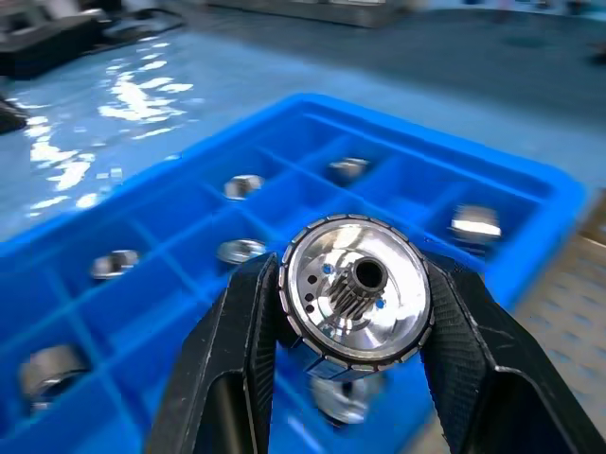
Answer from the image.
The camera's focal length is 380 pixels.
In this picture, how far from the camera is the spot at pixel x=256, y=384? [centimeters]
The spot at pixel x=256, y=384 appears at a camera distance of 6.3 cm.
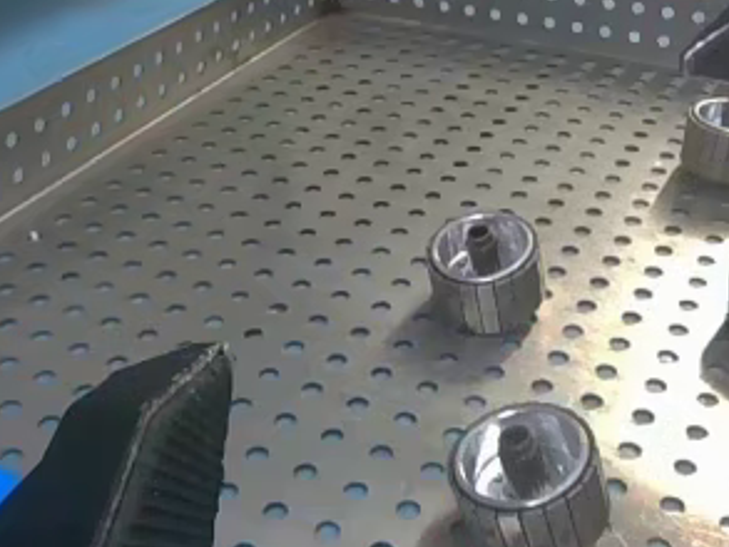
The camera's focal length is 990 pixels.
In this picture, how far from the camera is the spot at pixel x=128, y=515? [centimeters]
The spot at pixel x=128, y=515 appears at a camera distance of 7.3 cm.
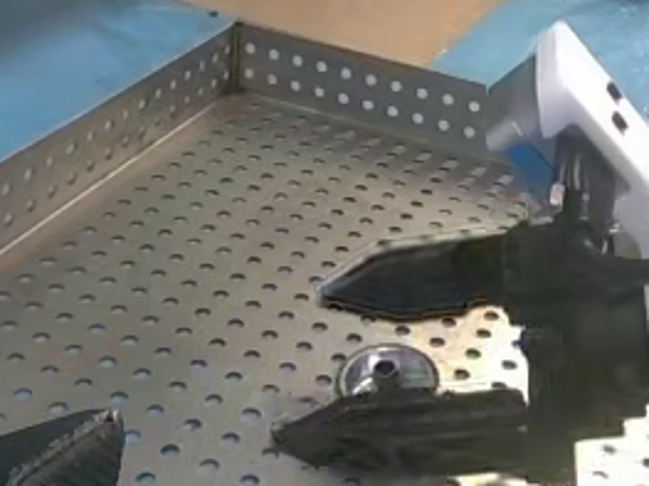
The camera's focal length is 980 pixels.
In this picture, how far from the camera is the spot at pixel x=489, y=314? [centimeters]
The spot at pixel x=489, y=314 appears at a camera distance of 40.1 cm.
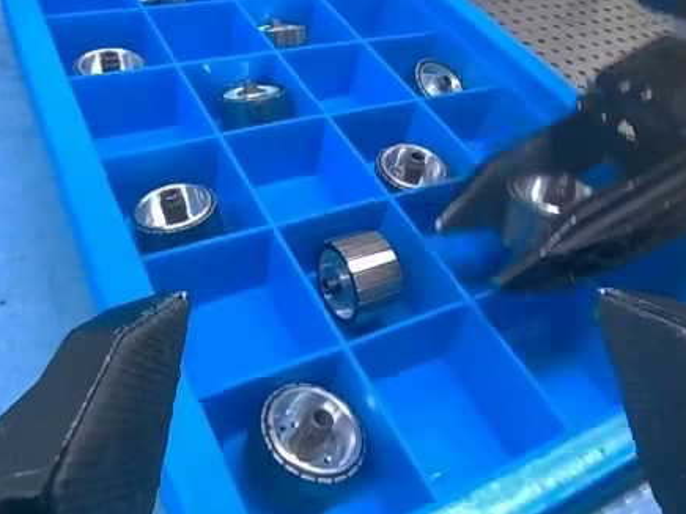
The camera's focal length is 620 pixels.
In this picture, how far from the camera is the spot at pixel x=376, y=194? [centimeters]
The spot at pixel x=376, y=194 appears at a camera distance of 26.0 cm.
